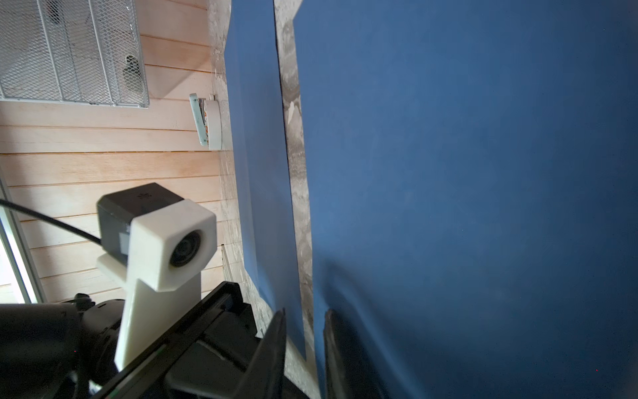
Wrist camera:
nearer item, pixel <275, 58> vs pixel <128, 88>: Pixel <275, 58>.
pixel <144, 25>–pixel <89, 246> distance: 493 mm.
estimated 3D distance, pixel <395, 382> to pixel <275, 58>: 152 mm.
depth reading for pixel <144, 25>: 475 mm.
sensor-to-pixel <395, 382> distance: 72 mm.
